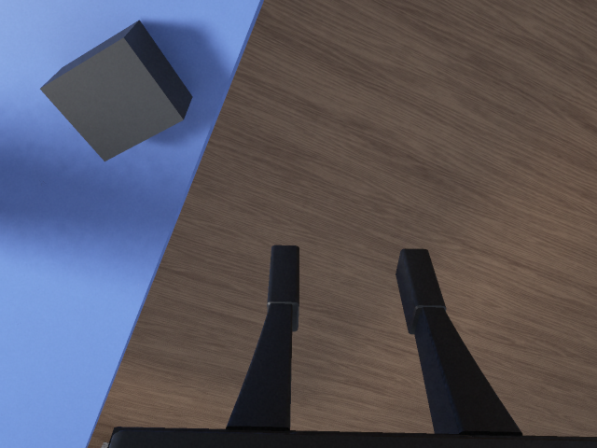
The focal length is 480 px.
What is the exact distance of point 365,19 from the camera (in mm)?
1033

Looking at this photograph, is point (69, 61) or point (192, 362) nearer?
point (69, 61)

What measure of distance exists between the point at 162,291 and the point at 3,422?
1.04 metres

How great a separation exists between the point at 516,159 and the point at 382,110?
391 millimetres

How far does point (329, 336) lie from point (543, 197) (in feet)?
2.68

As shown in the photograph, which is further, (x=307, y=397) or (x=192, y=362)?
(x=307, y=397)

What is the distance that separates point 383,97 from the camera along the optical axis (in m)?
1.14

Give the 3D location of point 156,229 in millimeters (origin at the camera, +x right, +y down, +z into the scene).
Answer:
(-102, 4, 342)

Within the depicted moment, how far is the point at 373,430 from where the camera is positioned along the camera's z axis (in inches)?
81.56

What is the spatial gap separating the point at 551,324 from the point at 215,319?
1.16 meters

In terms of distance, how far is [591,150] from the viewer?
124.2 centimetres

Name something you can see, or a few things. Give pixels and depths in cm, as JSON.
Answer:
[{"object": "block", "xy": [119, 92], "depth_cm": 24.8}]

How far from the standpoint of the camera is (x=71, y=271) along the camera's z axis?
0.37 metres

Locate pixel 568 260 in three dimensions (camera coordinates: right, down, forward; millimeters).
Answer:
(835, 114, 1479)

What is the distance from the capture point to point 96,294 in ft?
1.25

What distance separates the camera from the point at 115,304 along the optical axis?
389 mm

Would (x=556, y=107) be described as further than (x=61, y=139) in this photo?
Yes

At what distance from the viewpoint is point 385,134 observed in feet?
3.95
